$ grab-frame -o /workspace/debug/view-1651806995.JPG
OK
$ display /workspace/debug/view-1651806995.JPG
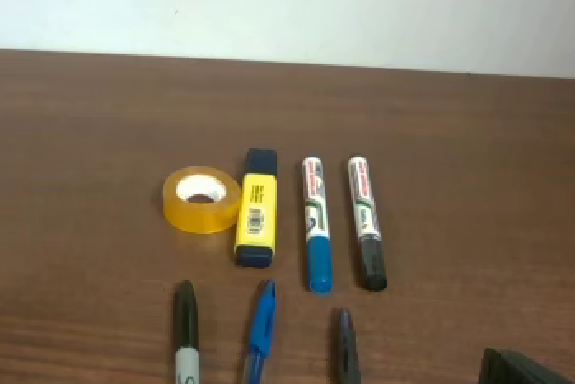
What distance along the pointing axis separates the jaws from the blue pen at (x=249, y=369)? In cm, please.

The blue pen at (x=249, y=369): 13.8 cm.

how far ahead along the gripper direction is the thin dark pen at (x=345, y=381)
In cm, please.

13.4 cm forward.

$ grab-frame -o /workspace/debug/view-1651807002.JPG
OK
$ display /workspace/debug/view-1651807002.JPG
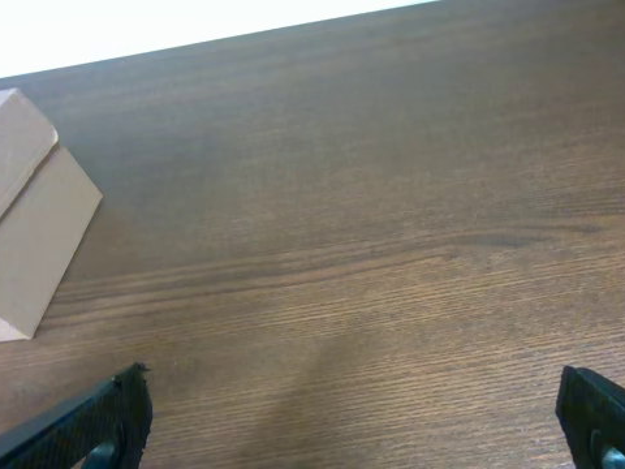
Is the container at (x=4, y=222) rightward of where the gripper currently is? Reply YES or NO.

NO

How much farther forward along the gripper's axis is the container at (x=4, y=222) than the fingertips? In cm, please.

Something like 16.1 cm.

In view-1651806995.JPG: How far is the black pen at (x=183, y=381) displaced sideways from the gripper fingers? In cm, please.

2.1 cm to the left, roughly.

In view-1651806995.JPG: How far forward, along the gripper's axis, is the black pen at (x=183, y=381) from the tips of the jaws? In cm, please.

About 12.8 cm.

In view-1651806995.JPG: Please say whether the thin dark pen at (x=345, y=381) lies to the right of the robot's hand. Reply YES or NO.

YES

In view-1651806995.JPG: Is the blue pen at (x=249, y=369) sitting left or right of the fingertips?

I'm going with right.

